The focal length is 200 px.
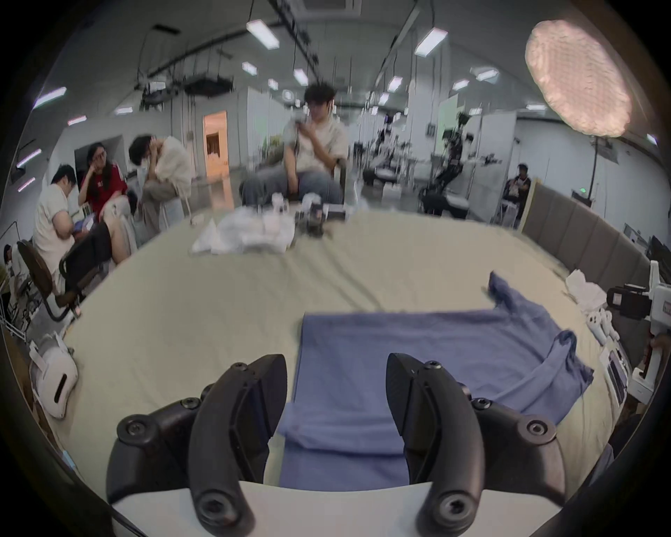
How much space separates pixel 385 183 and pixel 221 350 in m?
3.914

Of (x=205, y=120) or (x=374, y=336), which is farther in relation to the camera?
(x=205, y=120)

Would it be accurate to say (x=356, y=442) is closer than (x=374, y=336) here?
Yes

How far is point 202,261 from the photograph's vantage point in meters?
0.487

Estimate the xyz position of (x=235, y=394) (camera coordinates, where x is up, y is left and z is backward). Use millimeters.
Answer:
(-51, 40, -63)

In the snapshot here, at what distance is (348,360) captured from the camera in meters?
0.280

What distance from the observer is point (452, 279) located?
471 mm

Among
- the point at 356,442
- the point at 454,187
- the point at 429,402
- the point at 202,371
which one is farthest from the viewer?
the point at 454,187

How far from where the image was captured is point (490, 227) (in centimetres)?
89.7

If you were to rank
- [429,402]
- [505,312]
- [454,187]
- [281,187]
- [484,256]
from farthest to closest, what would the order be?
[454,187], [281,187], [484,256], [505,312], [429,402]

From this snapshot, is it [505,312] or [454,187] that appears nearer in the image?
[505,312]

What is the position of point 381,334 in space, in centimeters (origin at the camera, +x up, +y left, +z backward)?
(-11.3, -7.9, -32.5)

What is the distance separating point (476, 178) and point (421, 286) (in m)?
3.436

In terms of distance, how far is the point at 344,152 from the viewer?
51.25 inches

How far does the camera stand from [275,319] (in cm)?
34.3

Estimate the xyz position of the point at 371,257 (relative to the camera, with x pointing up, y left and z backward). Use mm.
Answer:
(31, -98, -538)

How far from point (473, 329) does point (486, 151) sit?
3.385 meters

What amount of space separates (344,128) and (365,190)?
2.399 metres

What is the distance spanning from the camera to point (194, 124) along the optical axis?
443.2cm

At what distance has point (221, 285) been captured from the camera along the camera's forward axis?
0.408m

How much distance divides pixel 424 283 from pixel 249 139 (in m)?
7.201

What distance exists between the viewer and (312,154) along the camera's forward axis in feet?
4.027

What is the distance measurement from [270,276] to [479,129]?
154.12 inches
